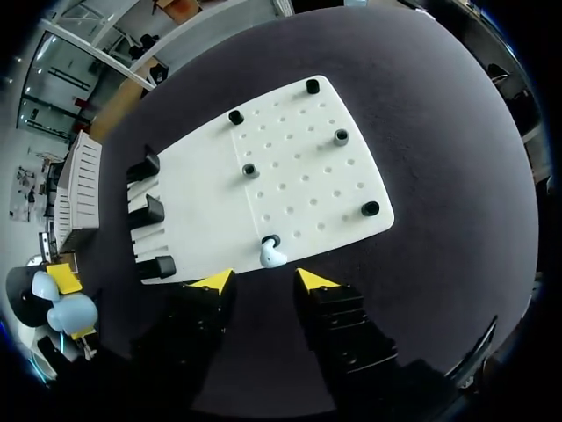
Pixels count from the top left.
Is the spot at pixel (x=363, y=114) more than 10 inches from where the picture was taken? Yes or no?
no
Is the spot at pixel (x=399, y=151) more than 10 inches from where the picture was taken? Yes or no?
no
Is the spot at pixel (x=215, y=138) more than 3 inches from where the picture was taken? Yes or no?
yes
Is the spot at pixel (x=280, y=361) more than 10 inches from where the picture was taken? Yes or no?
no
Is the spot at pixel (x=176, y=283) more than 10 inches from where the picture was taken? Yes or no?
no
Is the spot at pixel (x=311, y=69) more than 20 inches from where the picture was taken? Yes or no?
no
